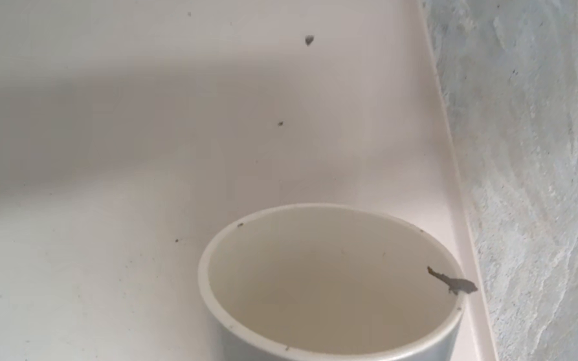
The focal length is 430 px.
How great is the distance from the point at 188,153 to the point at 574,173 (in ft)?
1.083

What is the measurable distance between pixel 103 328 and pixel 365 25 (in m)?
0.203

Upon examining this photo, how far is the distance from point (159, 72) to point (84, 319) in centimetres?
10.6

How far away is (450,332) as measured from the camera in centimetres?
10.5

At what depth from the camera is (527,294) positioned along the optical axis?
324 millimetres

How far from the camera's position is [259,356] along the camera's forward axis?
103 mm

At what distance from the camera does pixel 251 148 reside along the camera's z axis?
0.767 feet

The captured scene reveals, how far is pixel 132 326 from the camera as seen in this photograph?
0.662 feet

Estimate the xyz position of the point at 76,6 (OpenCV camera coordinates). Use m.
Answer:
(-0.082, -0.061, 0.210)

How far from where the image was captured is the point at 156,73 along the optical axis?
0.219 m

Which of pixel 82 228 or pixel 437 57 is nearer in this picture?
pixel 82 228

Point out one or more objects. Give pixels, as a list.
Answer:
- mug (333, 300)

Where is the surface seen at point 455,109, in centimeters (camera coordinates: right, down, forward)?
(11.6, -4.4, 30.1)

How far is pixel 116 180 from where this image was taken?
20.7 centimetres

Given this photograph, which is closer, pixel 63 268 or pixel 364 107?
pixel 63 268

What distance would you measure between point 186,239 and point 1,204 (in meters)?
0.068

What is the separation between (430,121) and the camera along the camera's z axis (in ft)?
0.934
